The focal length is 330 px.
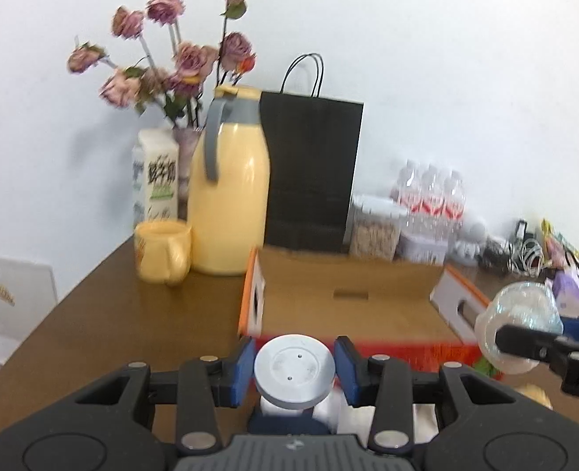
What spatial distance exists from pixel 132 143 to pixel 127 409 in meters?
0.788

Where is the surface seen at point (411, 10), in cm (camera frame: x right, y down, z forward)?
(29.6, -56.7, 63.7)

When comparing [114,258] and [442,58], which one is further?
[442,58]

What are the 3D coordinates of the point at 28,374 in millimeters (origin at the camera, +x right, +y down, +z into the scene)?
(-285, 140, 247)

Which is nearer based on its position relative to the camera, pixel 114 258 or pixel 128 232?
pixel 114 258

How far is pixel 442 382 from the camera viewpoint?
8.3 centimetres

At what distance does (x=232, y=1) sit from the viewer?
41.7cm

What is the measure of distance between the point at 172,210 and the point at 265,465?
0.620 m

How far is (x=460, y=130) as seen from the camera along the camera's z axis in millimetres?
732

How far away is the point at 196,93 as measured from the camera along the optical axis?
536mm

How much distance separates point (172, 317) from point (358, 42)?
69.5cm

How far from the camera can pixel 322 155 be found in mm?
641

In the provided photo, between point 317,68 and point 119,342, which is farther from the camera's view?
point 317,68

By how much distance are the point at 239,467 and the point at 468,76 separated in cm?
91.7

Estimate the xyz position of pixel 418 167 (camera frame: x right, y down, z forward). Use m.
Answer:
(0.310, -0.169, 0.743)

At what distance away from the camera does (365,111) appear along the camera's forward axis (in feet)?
2.361

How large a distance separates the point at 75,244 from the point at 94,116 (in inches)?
13.99

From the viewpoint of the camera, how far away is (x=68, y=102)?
675mm

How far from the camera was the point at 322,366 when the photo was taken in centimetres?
12.9

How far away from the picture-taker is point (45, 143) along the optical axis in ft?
2.299

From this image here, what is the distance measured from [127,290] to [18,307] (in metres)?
0.799

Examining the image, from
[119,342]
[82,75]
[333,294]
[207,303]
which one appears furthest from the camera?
[82,75]

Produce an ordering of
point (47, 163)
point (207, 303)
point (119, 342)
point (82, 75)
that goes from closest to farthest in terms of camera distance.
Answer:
point (119, 342)
point (207, 303)
point (82, 75)
point (47, 163)
